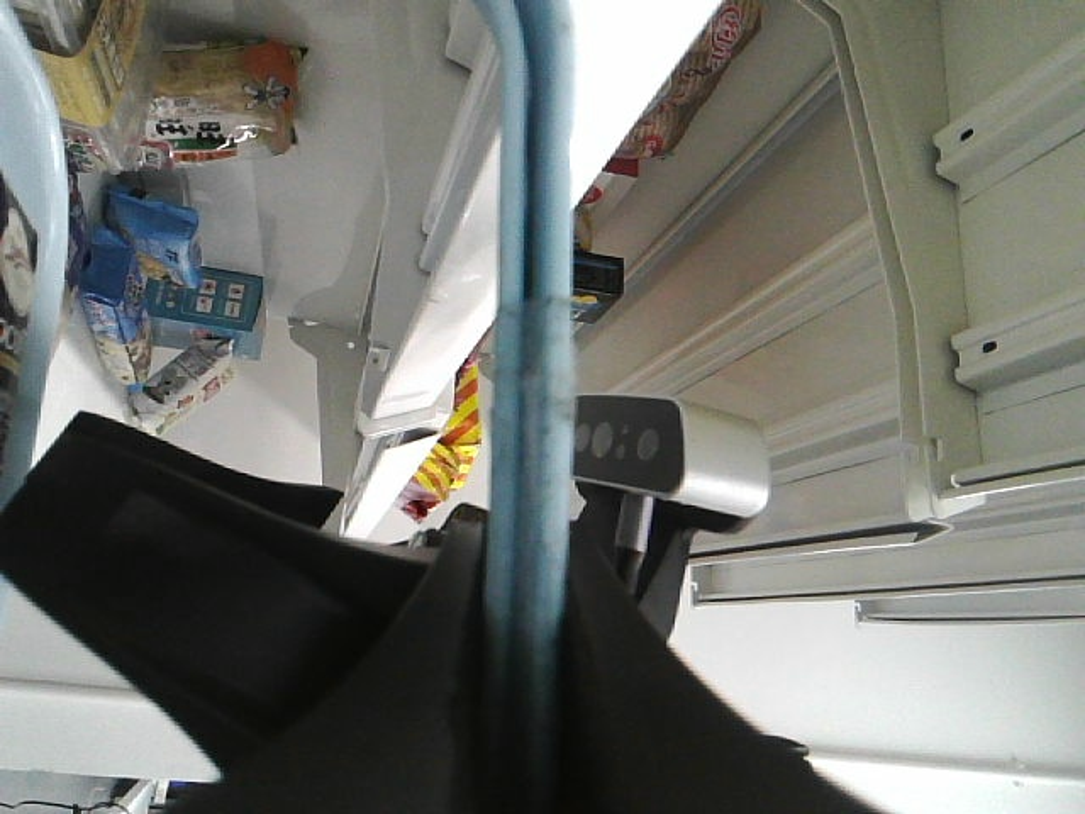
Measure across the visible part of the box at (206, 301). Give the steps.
Real size ≈ 9.4 cm
Endpoints: (201, 338), (211, 269)
Apparent size = sqrt((211 - 201)^2 + (338 - 269)^2) = 70 px
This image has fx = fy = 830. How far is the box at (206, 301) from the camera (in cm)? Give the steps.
Depth = focal length * real size / apparent size = 830 * 9.4 / 70 = 111.5 cm
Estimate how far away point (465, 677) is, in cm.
8.5
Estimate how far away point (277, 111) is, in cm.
70.8
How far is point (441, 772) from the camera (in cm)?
6.5
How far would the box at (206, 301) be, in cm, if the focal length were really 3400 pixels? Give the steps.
Depth = focal length * real size / apparent size = 3400 * 9.4 / 70 = 456.6 cm
